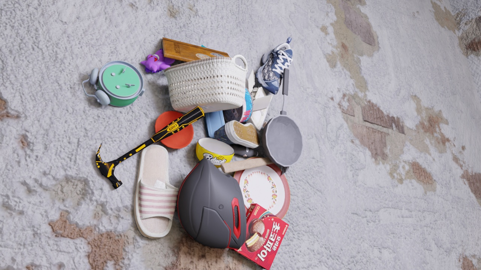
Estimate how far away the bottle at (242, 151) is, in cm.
115.5
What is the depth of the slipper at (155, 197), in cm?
95.0
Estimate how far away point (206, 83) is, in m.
0.973
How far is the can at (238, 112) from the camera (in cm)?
114.7
